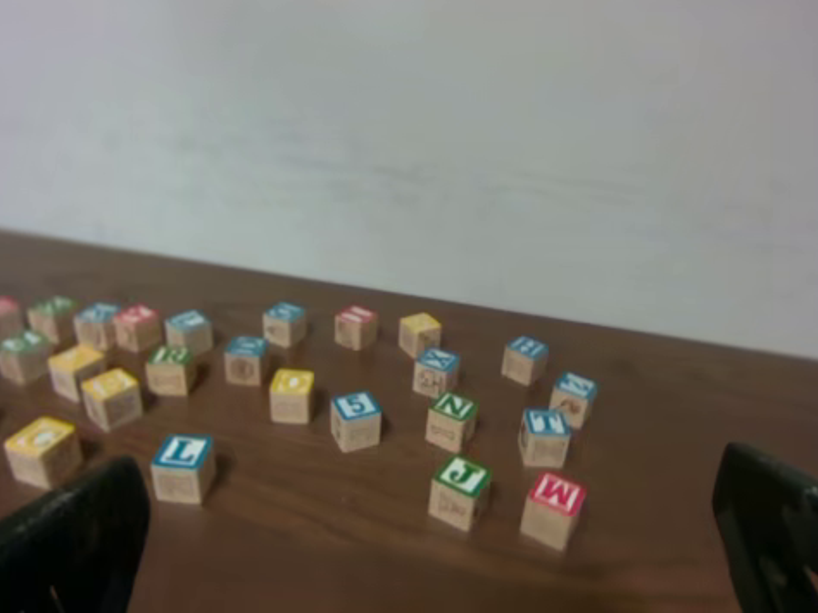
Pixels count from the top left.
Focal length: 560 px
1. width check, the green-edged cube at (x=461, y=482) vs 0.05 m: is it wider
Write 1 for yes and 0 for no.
0
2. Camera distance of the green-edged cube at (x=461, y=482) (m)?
0.358
